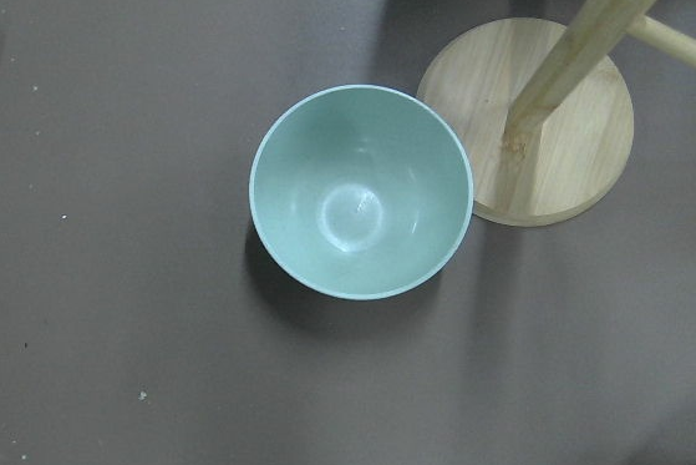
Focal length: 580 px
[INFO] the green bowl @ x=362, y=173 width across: 13.4 cm.
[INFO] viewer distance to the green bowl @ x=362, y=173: 39.6 cm.
